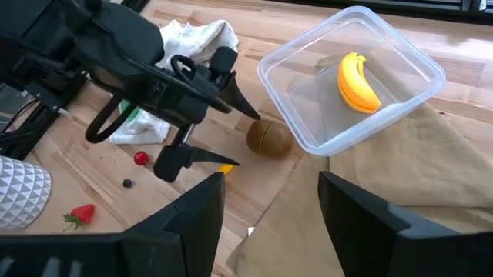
is the gripper right of the banana seen at (358, 95)
Yes or no?
Answer: No.
Lateral shift needed to align the end effector with the brown cloth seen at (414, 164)? No need to be exact.
Answer: Just about 7 inches right.
fingers to the brown kiwi-like ball how far
No need to be exact.
Answer: Around 9 inches, I'd say.
Estimate how far from the lens the brown cloth is. No need to be exact.
Answer: 12 inches.
